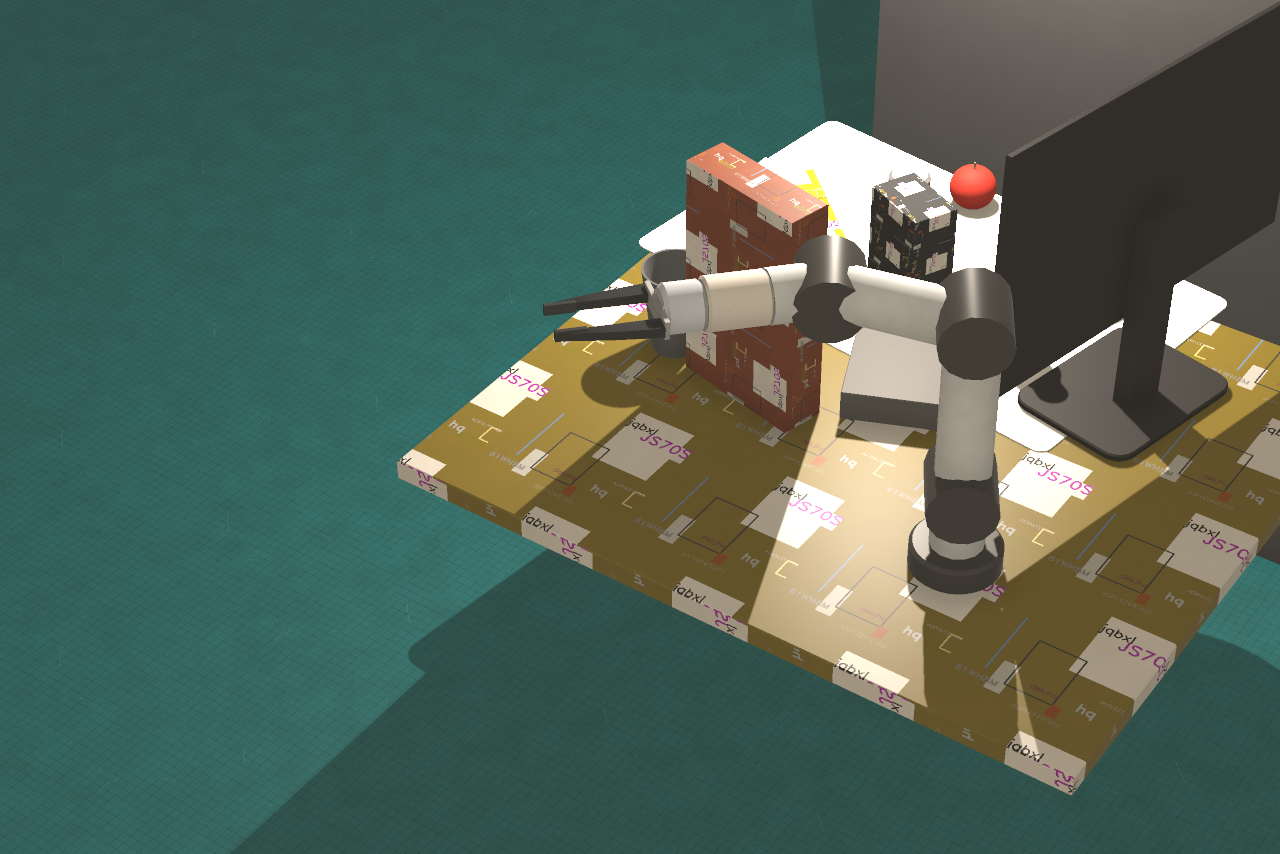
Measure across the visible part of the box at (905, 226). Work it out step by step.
Actual size ≈ 11.1 cm
Endpoints: (870, 223), (955, 231)
Apparent size = √((955 - 870)² + (231 - 223)²) = 85 px
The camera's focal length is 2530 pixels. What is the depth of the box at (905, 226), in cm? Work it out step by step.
Distance from the camera = focal length · actual size / apparent size = 2530 · 11.1 / 85 = 330.4 cm
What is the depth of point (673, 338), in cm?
308.9
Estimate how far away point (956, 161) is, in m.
3.69
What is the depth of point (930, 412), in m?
2.98
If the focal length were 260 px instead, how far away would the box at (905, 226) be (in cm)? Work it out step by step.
Distance from the camera = focal length · actual size / apparent size = 260 · 11.1 / 85 = 34.0 cm
